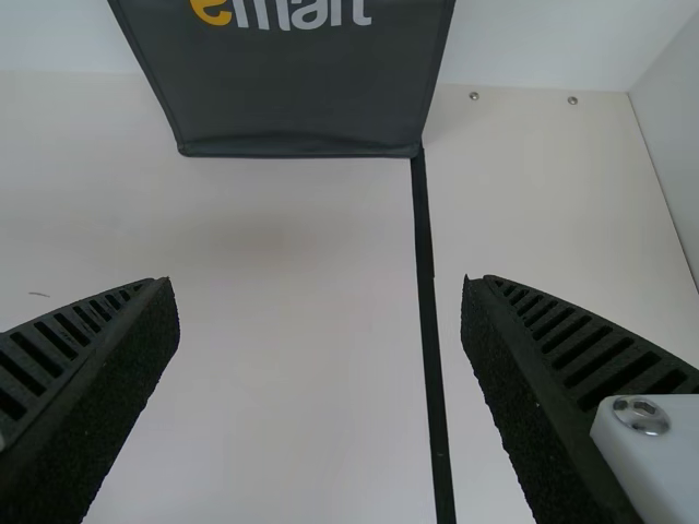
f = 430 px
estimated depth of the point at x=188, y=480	377mm.
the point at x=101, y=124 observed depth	541mm.
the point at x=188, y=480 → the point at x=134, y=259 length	234mm.
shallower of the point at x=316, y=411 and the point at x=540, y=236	The point at x=316, y=411.
